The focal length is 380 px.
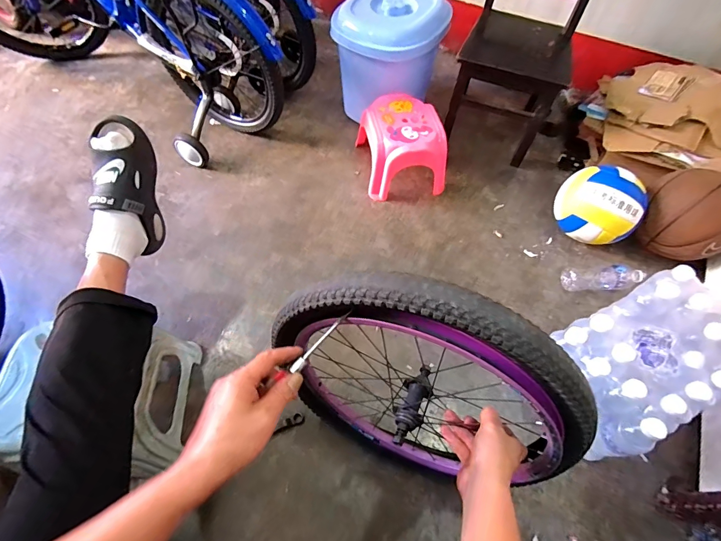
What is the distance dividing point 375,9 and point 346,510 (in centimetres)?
127.5

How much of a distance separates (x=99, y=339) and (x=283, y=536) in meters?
0.480

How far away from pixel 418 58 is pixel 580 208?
618 millimetres

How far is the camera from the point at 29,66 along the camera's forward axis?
142.8 cm

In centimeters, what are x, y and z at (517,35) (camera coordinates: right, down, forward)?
(46.6, -69.6, 112.5)

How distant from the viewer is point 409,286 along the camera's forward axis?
0.422 metres

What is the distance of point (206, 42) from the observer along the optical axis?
1083 millimetres

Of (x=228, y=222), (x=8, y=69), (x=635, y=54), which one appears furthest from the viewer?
(x=8, y=69)

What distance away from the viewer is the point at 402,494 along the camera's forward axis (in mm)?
749

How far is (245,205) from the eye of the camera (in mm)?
1117

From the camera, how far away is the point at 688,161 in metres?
1.044

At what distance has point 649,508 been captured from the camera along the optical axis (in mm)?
745

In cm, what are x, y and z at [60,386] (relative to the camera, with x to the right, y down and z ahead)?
(-42.5, 16.4, 53.9)

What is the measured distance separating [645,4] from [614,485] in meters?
1.387

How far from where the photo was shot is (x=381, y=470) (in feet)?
2.527

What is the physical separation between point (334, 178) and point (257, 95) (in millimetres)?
465

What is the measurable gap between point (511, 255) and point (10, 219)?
1.401 metres

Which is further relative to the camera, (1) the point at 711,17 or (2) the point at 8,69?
(2) the point at 8,69

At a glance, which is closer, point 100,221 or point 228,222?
point 100,221

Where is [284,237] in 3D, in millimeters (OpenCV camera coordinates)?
(-211, -92, 1059)

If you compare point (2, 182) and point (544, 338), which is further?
point (2, 182)

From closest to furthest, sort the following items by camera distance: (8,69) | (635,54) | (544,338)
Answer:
1. (544,338)
2. (635,54)
3. (8,69)

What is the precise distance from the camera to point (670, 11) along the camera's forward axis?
116.4cm
